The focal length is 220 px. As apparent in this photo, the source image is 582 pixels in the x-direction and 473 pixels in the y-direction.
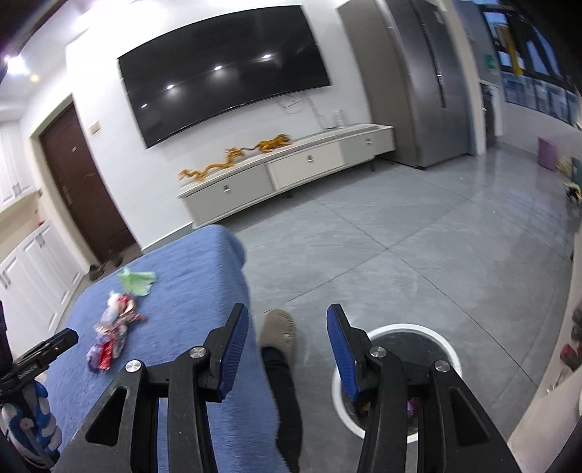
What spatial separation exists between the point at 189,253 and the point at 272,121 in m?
1.548

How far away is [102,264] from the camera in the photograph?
80.82 inches

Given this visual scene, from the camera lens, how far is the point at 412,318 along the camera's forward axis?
67.7 cm

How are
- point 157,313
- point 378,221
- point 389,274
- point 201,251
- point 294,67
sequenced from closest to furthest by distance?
point 157,313 < point 201,251 < point 389,274 < point 378,221 < point 294,67

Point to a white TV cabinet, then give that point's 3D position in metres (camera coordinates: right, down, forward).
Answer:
(291, 174), at (0.028, -0.578, 1.574)

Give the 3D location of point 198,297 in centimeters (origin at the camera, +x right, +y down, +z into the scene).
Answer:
(-14.3, 7.1, 33.6)

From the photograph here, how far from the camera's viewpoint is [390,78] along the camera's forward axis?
127.4 cm

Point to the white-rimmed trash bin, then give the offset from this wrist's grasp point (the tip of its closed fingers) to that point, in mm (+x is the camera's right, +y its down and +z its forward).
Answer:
(447, 345), offset (316, 146, 201)

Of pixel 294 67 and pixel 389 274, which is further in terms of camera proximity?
pixel 294 67

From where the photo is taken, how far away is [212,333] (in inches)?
3.64

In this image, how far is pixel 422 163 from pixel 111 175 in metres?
2.596

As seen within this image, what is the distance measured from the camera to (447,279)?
29.01 inches

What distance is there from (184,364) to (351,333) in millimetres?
71

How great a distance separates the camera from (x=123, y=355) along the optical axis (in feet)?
0.883

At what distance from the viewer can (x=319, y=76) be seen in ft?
4.640

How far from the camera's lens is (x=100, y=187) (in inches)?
67.60

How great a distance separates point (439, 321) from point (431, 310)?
2.28 inches

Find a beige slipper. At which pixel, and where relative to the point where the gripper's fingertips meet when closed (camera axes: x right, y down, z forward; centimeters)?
(278, 329), offset (-3.1, 20.8, 56.0)

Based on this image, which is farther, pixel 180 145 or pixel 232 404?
pixel 180 145

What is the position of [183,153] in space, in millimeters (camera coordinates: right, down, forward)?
(-799, -767, 1463)
